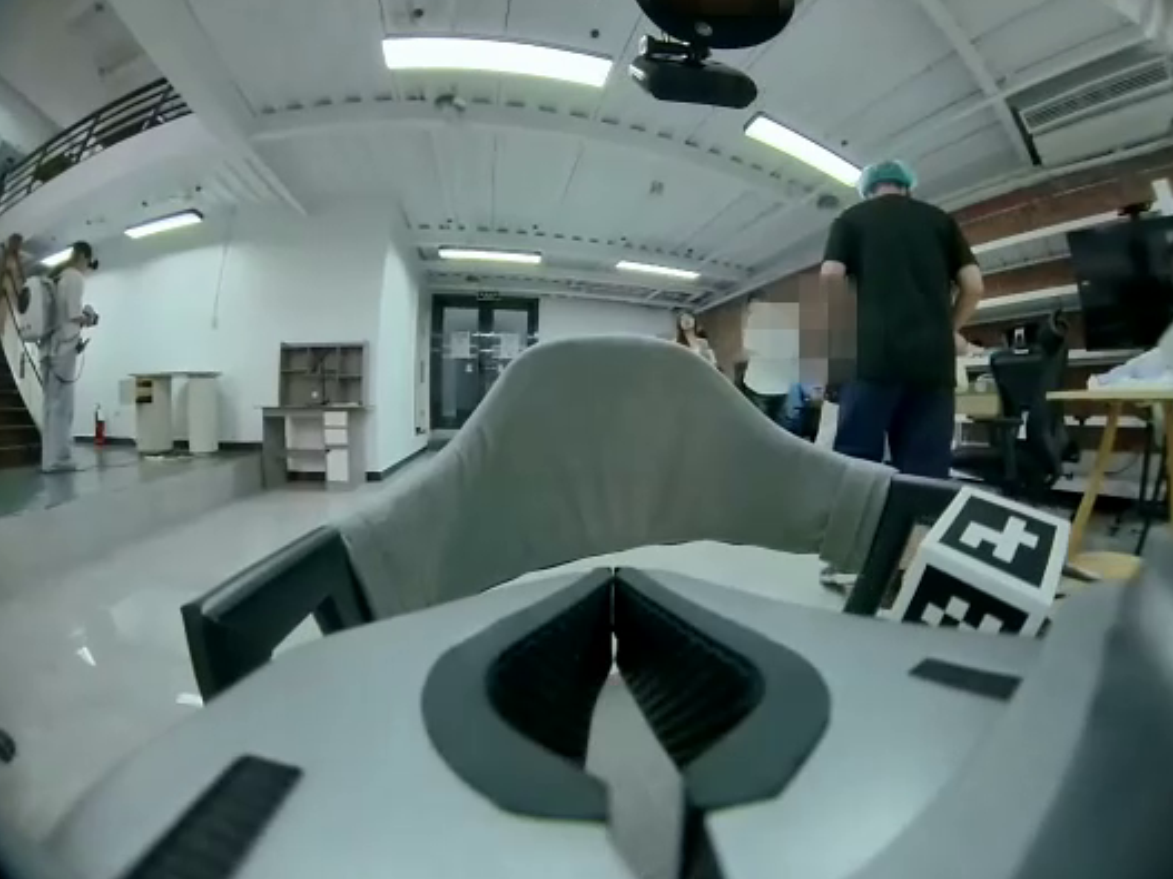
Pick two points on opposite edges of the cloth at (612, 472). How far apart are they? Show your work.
True size ≈ 26.0 cm
Opposite edges: (599, 338), (620, 551)
Size in pixels = √((620 - 599)² + (551 - 338)²) = 214 px
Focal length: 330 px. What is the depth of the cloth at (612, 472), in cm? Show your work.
Depth = focal length × true size / size in pixels = 330 × 26.0 / 214 = 40.1 cm
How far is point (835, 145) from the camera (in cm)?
202.1
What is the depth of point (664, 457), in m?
0.389
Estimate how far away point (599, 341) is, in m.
0.421
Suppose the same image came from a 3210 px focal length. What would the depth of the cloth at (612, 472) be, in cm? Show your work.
Depth = focal length × true size / size in pixels = 3210 × 26.0 / 214 = 390.0 cm
